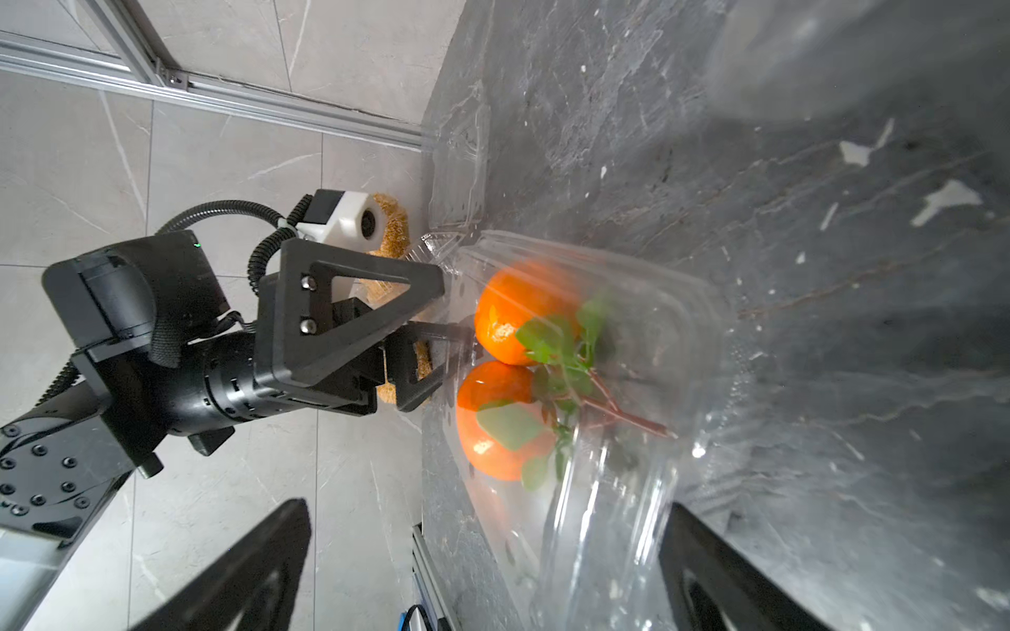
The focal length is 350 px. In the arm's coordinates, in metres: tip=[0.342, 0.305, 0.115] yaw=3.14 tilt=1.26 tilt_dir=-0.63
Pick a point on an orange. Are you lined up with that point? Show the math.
Orange: at (489, 377)
Going straight down, the gripper lands at: (739, 477)
Offset right in the image ≈ -0.092 m
Offset up in the image ≈ 0.032 m
Image right, in the arm's axes = (cos(yaw), sin(yaw)) = (cos(3.14), sin(3.14)) = (-1.000, 0.002)
Image up, in the arm's axes = (-sin(yaw), cos(yaw)) = (-0.002, -1.000)
Move = offset right * image right + offset up * image up = -0.092 * (-1.000, 0.002) + 0.032 * (-0.002, -1.000) = (0.092, -0.032) m
Target = tip + move = (0.342, 0.305) + (0.092, -0.032) = (0.434, 0.273) m
Length of the move = sqrt(0.092^2 + (-0.032)^2) = 0.097 m
Lined up (within 0.02 m)? 0.097 >= 0.02, so no
